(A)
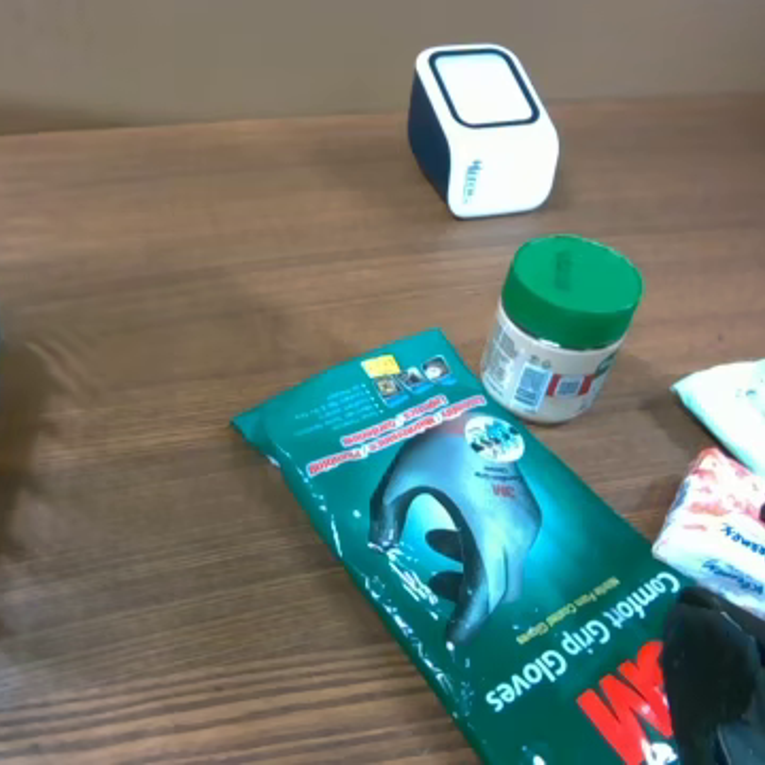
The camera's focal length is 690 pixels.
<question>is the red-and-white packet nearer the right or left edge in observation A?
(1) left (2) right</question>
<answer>2</answer>
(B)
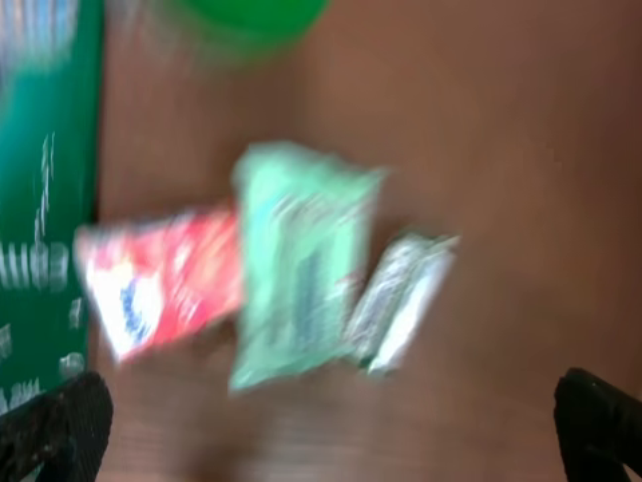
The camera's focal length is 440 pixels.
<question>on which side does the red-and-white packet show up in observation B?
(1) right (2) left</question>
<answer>2</answer>
